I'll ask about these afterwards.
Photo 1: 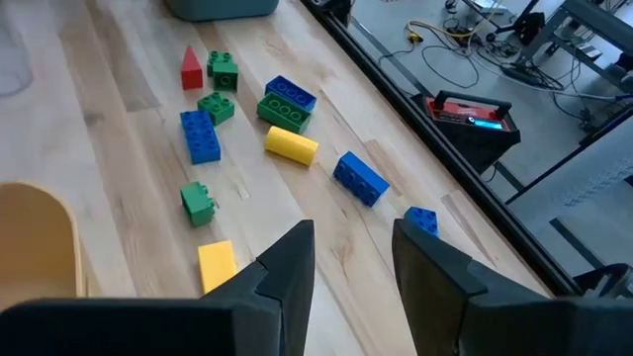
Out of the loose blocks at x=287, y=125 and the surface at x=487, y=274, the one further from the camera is the loose blocks at x=287, y=125.
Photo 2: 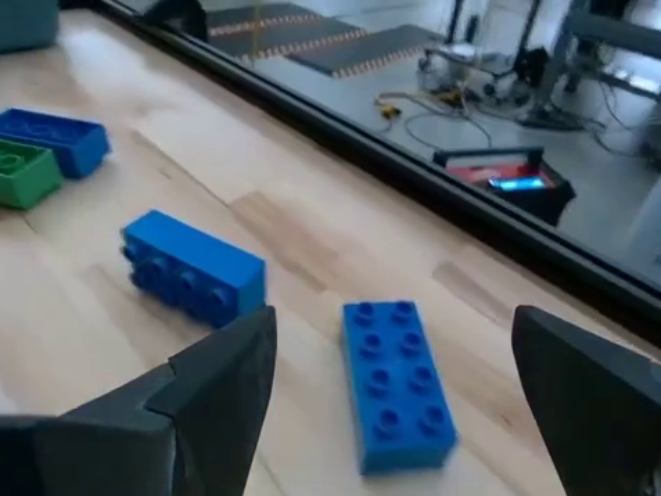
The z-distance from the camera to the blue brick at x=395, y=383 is 165mm.
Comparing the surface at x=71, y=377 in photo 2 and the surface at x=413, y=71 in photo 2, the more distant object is the surface at x=413, y=71 in photo 2.
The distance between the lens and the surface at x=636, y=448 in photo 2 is 64mm.
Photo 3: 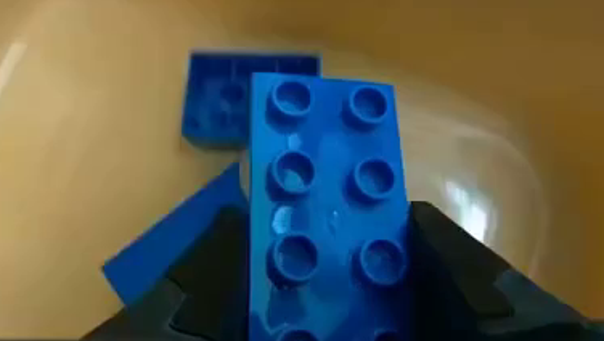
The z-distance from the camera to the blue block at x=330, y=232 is 97mm.
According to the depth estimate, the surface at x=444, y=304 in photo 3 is 70mm from the camera.
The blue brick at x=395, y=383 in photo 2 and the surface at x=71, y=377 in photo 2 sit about 127mm from each other.
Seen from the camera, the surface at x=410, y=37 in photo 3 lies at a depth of 185mm.
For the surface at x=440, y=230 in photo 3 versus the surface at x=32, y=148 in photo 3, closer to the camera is the surface at x=440, y=230 in photo 3.
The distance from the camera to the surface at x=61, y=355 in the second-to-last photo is 187mm.
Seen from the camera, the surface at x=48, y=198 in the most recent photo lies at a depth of 204mm.
